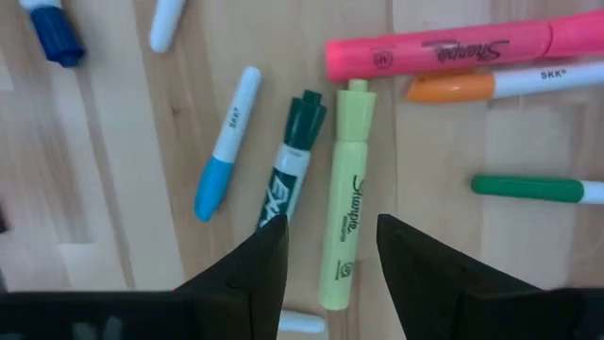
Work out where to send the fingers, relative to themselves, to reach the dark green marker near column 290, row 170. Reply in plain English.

The displacement from the fingertips to the dark green marker near column 290, row 170 in the end-effector frame is 1.7 cm left, 0.2 cm up and 4.9 cm forward.

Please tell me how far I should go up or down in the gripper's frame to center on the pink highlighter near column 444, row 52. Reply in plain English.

The TCP, moving up or down in the tool frame to center on the pink highlighter near column 444, row 52, needs to go 5.8 cm up.

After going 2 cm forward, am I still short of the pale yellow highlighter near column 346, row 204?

Yes.

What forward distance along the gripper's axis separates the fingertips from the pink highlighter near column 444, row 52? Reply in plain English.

The approach depth from the fingertips to the pink highlighter near column 444, row 52 is about 4.7 cm.

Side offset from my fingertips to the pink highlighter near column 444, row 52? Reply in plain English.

Measured left/right from the fingertips, the pink highlighter near column 444, row 52 sits 5.1 cm right.

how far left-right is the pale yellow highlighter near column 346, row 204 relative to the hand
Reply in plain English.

Relative to the jaws, the side-to-side position of the pale yellow highlighter near column 346, row 204 is 1.1 cm right.

